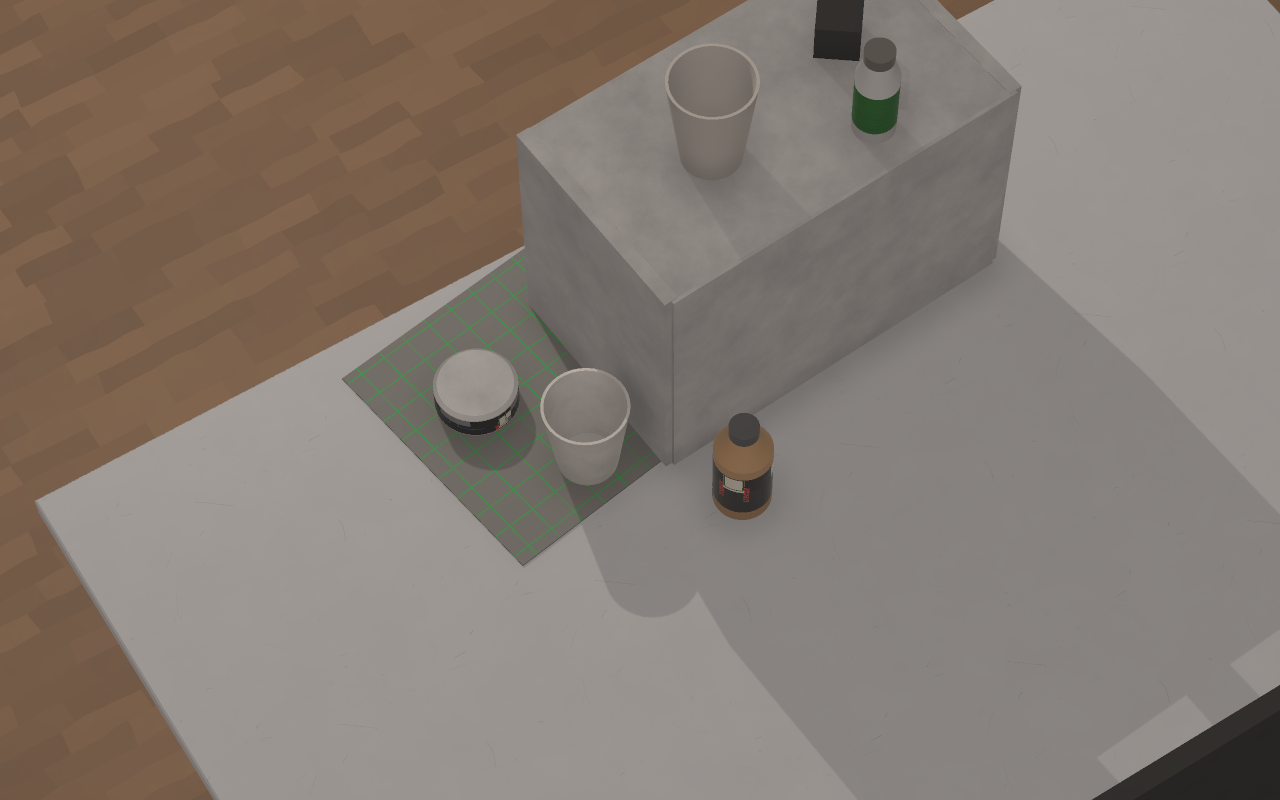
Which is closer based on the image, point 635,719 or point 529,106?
point 635,719

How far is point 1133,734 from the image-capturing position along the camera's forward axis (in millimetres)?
3004

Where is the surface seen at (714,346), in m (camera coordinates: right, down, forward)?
(0.070, -0.051, 3.025)

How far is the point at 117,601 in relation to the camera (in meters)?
3.089

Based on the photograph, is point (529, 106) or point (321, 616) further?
point (529, 106)

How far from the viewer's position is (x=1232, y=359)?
321.9cm

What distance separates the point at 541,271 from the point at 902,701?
0.556m

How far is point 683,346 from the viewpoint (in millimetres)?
2985

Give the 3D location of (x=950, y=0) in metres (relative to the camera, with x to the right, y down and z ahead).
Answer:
(0.446, -0.574, 4.598)

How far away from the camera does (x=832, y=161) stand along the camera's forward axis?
2992 mm

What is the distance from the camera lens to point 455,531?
3.125 m

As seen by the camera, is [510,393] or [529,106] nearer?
[510,393]

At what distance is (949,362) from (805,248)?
29.5cm

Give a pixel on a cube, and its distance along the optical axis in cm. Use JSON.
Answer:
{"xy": [838, 29], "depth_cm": 301.7}

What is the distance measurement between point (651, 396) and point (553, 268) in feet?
0.540

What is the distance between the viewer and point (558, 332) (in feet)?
10.581

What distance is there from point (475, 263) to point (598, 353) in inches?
48.87

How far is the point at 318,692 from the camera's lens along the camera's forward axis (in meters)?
3.036
